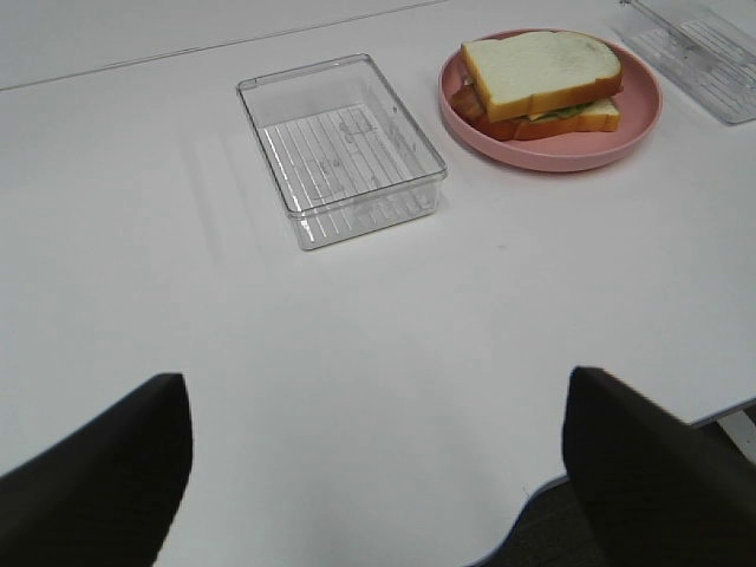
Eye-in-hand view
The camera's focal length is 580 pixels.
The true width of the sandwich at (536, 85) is 14.5 centimetres.
